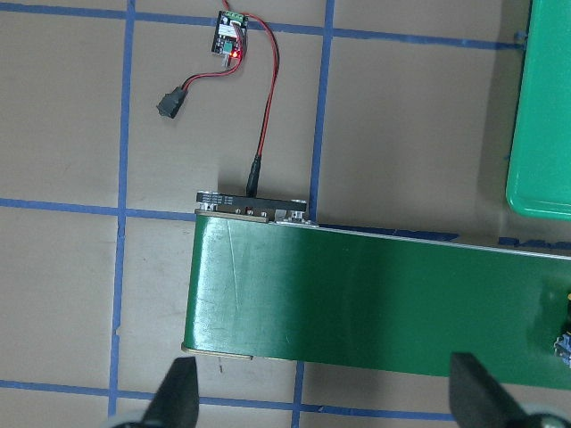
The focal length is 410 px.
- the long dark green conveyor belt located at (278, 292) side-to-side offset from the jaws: left by 2.5 cm
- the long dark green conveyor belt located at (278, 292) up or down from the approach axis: down
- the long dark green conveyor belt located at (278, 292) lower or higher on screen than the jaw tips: higher
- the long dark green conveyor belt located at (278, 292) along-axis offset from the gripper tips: 28.8 cm
